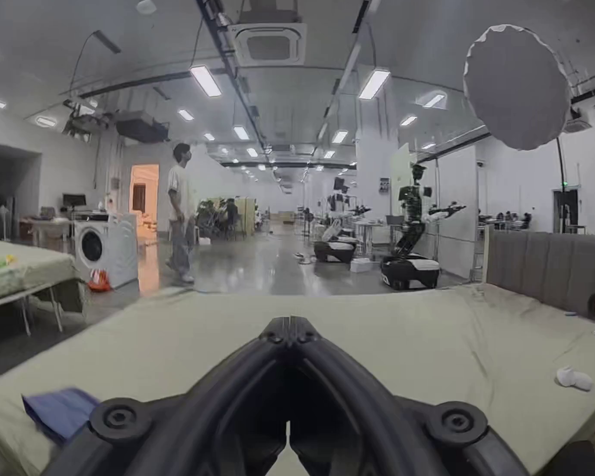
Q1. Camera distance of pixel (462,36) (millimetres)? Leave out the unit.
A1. 3516

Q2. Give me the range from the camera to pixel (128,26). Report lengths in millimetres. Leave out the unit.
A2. 3246

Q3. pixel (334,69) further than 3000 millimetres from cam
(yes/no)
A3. yes

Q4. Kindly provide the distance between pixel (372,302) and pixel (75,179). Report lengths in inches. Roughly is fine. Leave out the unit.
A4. 316

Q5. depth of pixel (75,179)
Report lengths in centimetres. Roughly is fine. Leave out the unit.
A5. 504

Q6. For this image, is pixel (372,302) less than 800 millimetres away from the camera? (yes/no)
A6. no

